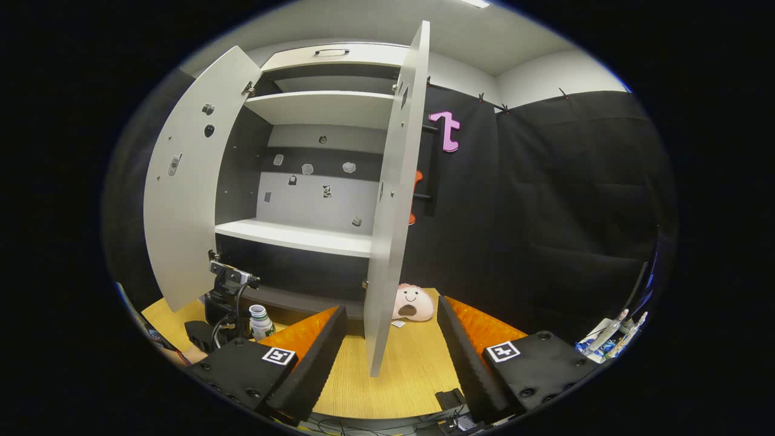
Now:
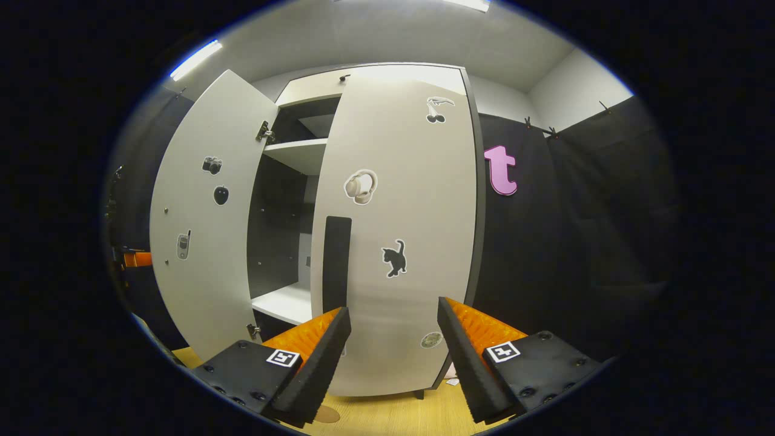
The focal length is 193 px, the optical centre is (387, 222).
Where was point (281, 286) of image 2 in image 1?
[240, 218]
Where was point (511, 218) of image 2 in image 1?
[449, 172]
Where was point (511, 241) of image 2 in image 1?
[449, 192]
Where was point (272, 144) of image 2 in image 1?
[252, 97]
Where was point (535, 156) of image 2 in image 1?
[481, 124]
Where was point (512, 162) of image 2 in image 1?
[456, 126]
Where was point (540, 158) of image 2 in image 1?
[485, 126]
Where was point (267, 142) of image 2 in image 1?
[249, 96]
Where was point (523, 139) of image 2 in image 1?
[472, 110]
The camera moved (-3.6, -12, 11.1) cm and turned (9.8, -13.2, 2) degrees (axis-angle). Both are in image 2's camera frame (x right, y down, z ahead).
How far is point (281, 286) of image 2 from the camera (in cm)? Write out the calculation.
Same point in image 1: (240, 218)
Lens distortion: too large to triangulate
Depth by eye ~ 48.2 cm
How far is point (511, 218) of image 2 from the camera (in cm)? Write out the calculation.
Same point in image 1: (449, 172)
Lens distortion: too large to triangulate
Depth by eye ~ 67.9 cm
